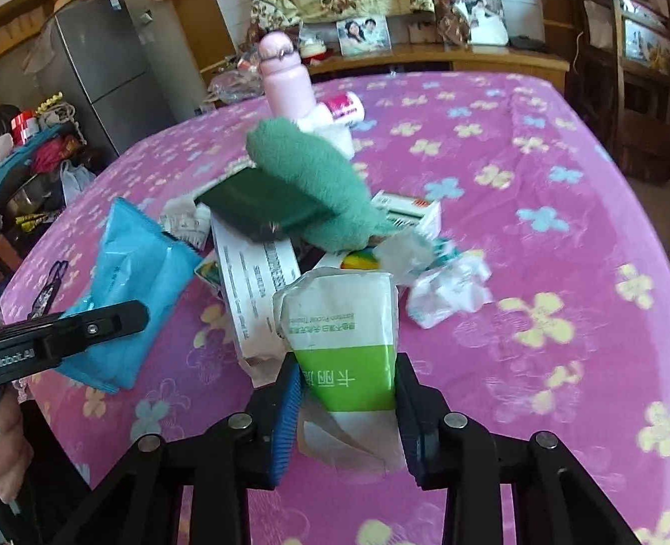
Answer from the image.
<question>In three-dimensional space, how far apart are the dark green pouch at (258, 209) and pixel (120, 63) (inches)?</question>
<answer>79.8 inches.</answer>
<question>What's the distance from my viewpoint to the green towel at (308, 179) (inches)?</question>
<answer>7.1 inches.</answer>
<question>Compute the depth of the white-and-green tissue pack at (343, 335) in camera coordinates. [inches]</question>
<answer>3.9 inches.</answer>
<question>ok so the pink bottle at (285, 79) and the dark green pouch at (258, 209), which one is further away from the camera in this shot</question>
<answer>The pink bottle.</answer>
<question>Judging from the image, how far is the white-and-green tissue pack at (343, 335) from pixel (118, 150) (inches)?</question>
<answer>74.7 inches.</answer>
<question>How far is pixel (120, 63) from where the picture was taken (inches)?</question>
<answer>46.7 inches.</answer>
